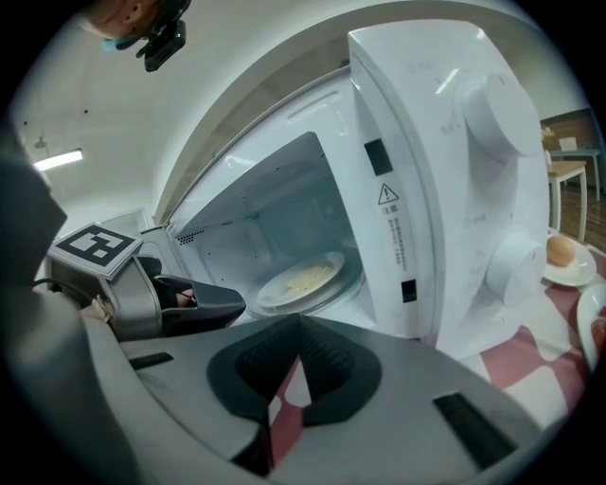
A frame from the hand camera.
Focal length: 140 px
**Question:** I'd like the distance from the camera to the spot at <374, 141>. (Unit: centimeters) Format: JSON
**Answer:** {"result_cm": 7.1}

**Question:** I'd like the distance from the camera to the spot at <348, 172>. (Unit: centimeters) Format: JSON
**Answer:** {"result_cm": 8.4}

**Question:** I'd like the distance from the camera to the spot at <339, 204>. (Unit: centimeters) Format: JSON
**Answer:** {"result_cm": 33.2}

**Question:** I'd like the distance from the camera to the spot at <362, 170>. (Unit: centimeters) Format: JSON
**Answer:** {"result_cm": 8.1}

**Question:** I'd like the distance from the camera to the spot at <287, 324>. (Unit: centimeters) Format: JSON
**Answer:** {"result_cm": 8.8}

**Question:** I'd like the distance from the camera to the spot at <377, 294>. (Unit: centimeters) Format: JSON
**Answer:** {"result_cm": 10.4}

